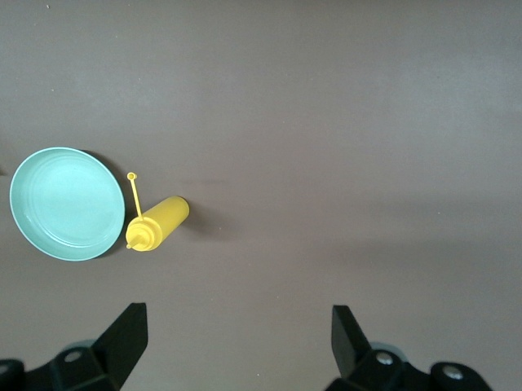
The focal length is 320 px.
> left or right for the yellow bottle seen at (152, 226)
left
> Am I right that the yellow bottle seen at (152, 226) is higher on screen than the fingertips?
yes
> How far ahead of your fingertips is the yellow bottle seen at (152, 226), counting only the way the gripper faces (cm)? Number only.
24.9
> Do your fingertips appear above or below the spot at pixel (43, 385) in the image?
above
